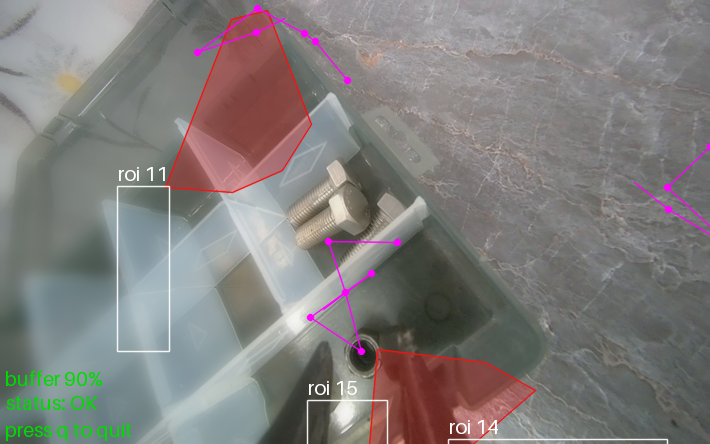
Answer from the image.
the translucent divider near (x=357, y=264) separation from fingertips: 33 millimeters
